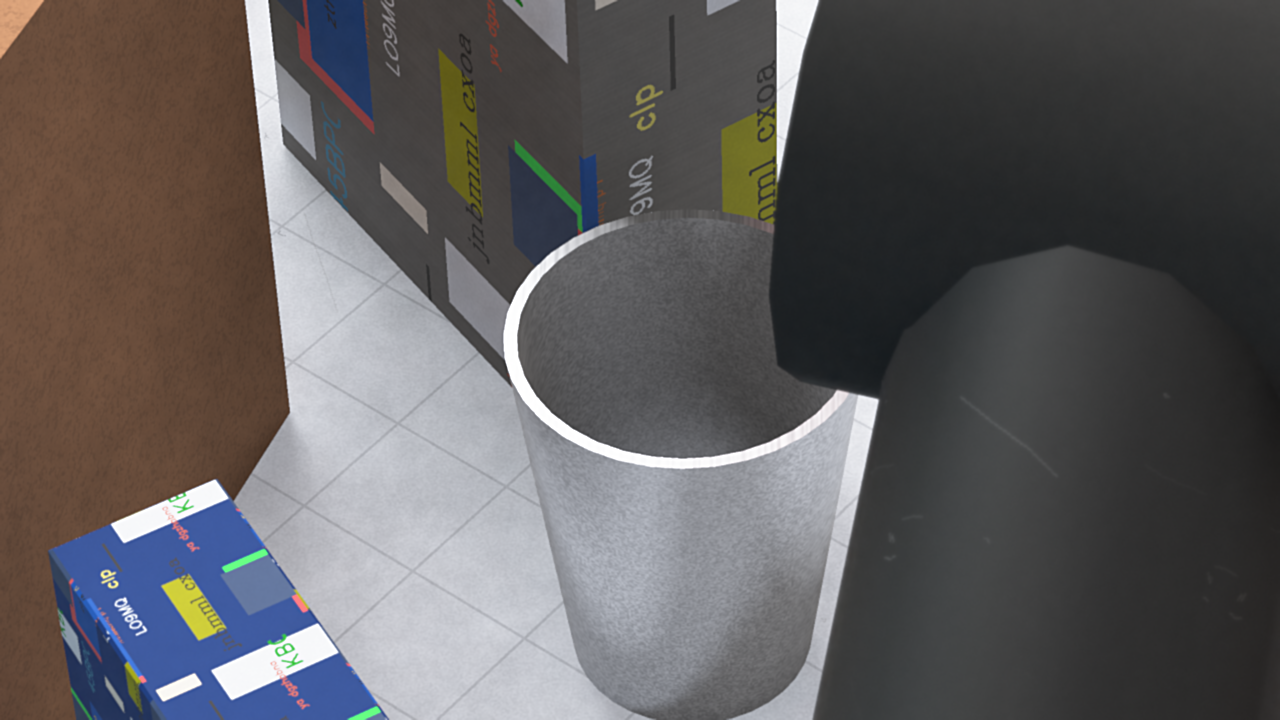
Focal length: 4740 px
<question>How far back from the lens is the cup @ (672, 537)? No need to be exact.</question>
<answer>113 cm</answer>
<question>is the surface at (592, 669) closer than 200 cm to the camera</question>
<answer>yes</answer>
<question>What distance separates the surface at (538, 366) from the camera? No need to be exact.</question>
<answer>116 cm</answer>
